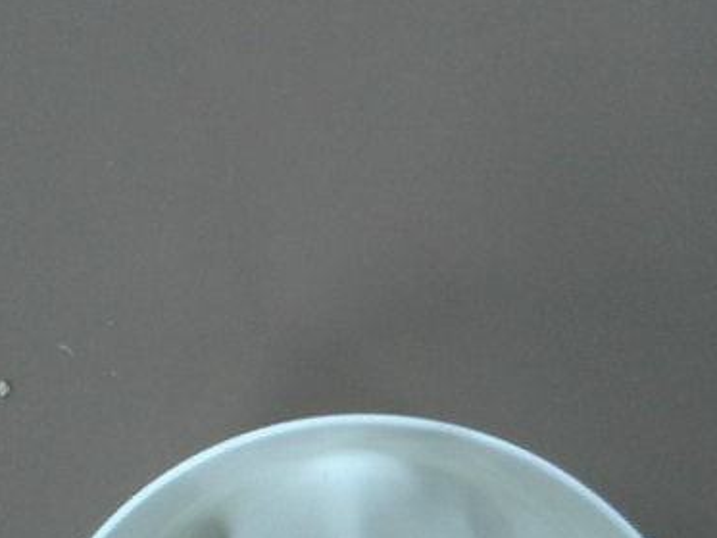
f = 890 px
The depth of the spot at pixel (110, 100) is 20.3 centimeters.
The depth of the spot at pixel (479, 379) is 19.9 centimeters.
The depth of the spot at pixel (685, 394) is 19.9 centimeters.
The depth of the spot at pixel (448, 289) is 20.0 centimeters.
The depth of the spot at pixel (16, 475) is 19.5 centimeters.
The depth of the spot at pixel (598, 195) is 20.3 centimeters.
